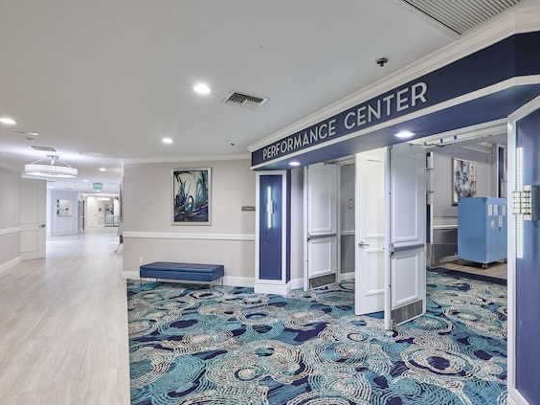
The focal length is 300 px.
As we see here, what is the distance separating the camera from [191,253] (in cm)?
630

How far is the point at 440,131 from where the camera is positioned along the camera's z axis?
259 cm

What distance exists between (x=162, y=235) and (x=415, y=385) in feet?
17.7

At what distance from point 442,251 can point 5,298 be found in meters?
9.01

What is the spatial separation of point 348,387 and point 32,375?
2.76m

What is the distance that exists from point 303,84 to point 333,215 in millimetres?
3555

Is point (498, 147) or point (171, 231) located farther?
point (498, 147)

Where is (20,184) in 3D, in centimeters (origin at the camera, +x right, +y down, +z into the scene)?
(-687, -49, 853)

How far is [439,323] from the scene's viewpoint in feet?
12.4

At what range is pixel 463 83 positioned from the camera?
75.4 inches

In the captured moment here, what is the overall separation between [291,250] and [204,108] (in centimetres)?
309

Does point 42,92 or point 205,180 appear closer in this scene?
point 42,92

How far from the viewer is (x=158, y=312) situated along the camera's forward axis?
14.3 ft

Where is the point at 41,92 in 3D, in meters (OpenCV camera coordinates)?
(-2.13, -1.03, 2.92)

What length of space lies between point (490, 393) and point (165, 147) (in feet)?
17.7

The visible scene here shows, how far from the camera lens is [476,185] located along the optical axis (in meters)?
8.21

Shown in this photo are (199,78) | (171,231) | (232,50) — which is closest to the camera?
(232,50)

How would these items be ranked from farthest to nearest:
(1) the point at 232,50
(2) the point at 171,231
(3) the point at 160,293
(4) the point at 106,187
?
(4) the point at 106,187 → (2) the point at 171,231 → (3) the point at 160,293 → (1) the point at 232,50

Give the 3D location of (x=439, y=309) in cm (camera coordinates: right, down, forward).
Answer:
(248, 157, 429)

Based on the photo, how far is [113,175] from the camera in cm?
951

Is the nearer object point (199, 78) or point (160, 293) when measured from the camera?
point (199, 78)

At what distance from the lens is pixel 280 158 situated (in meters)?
4.38

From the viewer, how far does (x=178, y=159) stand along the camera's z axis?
639cm
